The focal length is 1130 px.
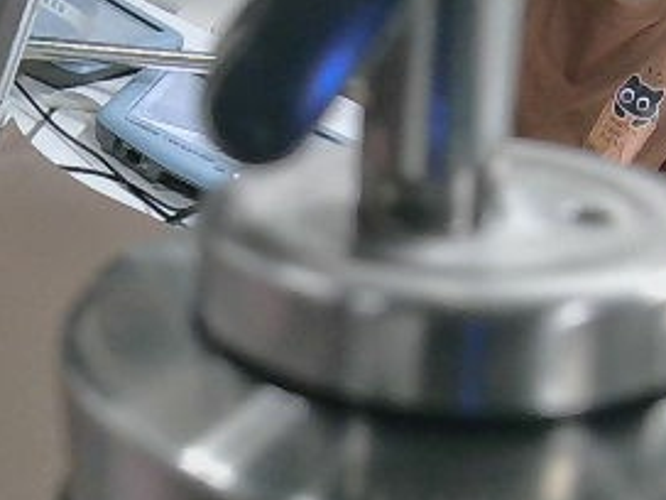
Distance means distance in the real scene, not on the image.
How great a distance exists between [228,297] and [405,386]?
0.153ft

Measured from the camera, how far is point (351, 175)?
27.0cm

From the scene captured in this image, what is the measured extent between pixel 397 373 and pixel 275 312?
0.030 meters

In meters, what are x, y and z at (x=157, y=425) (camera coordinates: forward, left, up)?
(0.230, 0.036, -0.036)

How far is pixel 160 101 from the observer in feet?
3.138

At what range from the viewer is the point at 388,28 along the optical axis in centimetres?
17.8

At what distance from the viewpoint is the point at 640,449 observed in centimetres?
24.0

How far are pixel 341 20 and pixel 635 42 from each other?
4.609 feet

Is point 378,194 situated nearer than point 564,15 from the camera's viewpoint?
Yes

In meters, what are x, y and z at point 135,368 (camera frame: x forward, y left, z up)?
(0.259, 0.046, -0.027)

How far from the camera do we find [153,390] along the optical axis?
0.244 meters

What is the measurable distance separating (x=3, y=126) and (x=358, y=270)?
412 mm

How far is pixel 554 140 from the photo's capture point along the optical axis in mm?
1530

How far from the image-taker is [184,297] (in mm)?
280

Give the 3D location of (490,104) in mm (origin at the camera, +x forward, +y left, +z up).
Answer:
(233, -31, 29)

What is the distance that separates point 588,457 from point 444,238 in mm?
53

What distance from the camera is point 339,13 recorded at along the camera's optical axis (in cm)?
17.4

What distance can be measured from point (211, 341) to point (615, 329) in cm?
8.6

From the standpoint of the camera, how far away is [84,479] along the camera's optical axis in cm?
24.3

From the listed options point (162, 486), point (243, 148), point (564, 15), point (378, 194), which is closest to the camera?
point (243, 148)

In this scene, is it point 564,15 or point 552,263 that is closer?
point 552,263

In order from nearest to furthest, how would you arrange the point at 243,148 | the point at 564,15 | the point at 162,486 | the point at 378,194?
the point at 243,148, the point at 162,486, the point at 378,194, the point at 564,15
